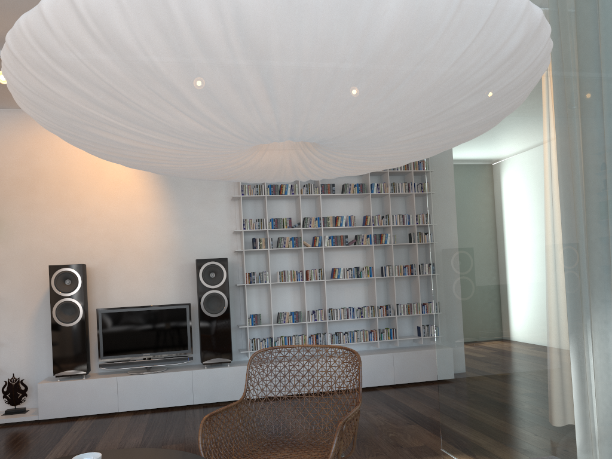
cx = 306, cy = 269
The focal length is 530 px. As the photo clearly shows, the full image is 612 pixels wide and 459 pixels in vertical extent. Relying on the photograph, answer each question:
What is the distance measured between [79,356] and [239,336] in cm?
146

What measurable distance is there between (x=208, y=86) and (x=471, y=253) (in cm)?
206

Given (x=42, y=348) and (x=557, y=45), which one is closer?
(x=557, y=45)

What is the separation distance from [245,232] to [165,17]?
14.2 ft

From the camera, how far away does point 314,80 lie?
41.7 inches

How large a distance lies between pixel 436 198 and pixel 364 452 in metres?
1.61

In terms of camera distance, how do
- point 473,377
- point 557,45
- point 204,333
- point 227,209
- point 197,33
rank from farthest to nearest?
point 227,209 > point 204,333 > point 473,377 > point 557,45 > point 197,33

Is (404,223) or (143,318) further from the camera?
(404,223)

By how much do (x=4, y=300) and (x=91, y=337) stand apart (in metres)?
0.82

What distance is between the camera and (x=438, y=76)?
3.67ft

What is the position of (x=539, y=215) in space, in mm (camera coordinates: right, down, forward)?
(990, -228, 2237)

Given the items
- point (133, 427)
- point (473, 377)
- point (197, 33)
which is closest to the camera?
point (197, 33)

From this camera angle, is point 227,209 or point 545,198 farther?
point 227,209

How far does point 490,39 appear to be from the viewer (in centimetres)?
107

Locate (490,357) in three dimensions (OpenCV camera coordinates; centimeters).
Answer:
(93, 44, 266)

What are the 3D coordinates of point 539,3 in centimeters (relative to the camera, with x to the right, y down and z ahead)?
(96, -109, 217)

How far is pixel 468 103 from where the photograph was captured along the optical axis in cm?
128

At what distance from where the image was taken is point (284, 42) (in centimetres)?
96

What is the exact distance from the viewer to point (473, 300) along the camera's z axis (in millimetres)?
2796

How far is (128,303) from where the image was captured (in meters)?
4.99

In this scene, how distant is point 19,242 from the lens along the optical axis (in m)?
4.81

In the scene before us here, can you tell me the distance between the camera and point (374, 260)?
5.29 metres

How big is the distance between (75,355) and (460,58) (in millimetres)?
4353
